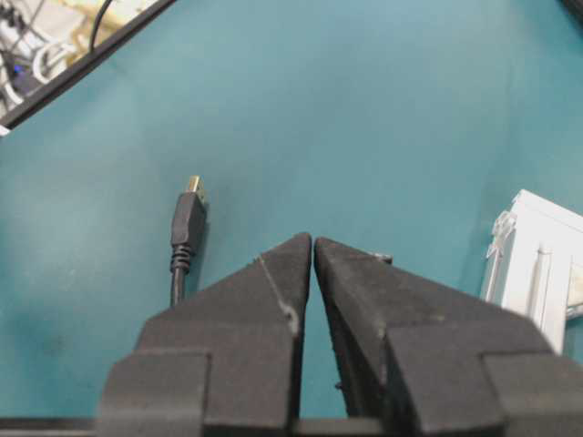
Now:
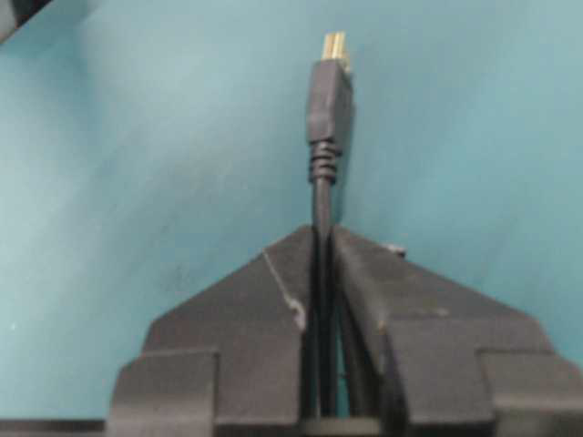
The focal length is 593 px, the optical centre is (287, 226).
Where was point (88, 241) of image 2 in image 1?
[27, 346]
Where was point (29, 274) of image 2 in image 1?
out of view
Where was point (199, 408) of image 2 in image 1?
on the gripper
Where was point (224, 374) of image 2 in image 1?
on the gripper
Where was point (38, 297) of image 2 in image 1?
out of view
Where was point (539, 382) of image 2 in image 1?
on the gripper
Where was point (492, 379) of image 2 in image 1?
on the gripper
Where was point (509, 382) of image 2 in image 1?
on the gripper
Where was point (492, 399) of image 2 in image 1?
on the gripper
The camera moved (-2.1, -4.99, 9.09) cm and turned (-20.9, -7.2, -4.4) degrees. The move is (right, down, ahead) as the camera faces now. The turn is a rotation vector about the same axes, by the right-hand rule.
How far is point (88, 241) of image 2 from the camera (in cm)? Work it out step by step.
Same point in image 1: (27, 346)
Lens distortion: small
With the camera's turn undone = (27, 346) rotated by (20.9, 7.2, 4.4) degrees = (113, 110)
Shift in y = 110 - 241 = -131 px
Pixels from centre = 110 - 226 = -116 px
Depth = (focal length × move down - pixels from centre × move ahead) / shift = (593 × (-4.99) - (-116) × 9.09) / (-131) = (-2959.07 - (-1054.44)) / (-131) = -1904.63 / (-131) = 14.5 cm
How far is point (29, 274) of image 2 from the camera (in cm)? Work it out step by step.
Same point in image 1: out of view, so can't triangulate
Estimated depth ≈ 14.0 cm
